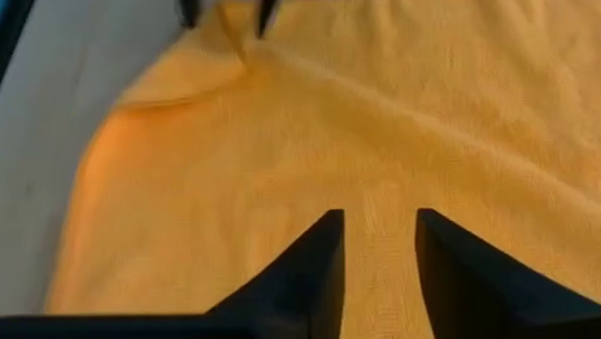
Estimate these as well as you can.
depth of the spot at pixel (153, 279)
Approximately 20.9cm.
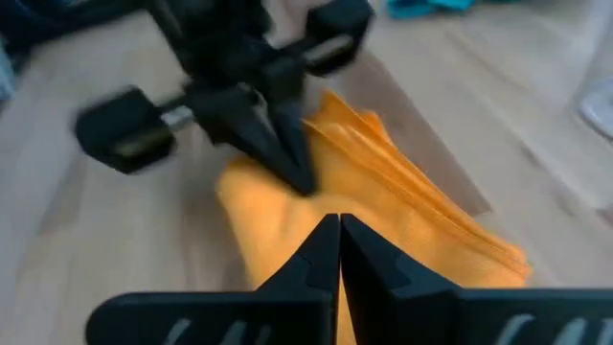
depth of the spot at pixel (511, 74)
Approximately 22.6cm.
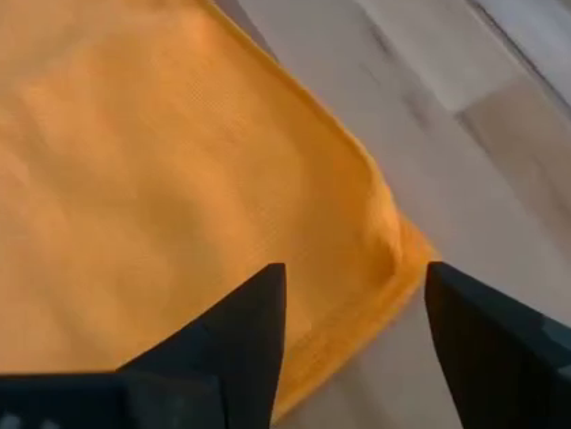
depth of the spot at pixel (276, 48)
Approximately 17.7cm.
